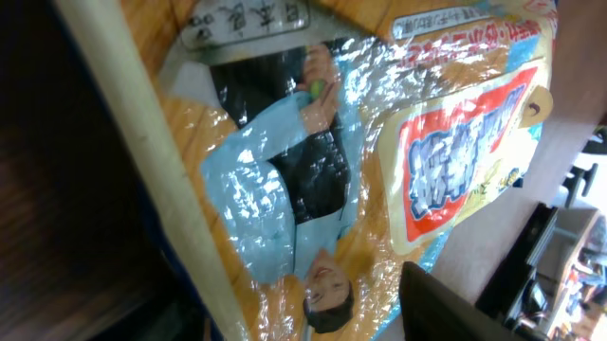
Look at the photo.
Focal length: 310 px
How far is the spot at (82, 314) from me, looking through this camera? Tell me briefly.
About 0.080 meters from the camera.

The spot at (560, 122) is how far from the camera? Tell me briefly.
Approximately 0.380 meters.

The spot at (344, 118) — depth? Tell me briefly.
I'd say 0.082 meters.

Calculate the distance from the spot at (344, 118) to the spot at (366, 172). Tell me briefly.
Roughly 0.020 meters in a straight line.

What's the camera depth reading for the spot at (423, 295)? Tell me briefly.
0.083 meters, roughly.

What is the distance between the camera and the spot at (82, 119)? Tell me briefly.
Roughly 0.068 meters.

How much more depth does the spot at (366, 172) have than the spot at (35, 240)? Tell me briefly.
0.025 meters.

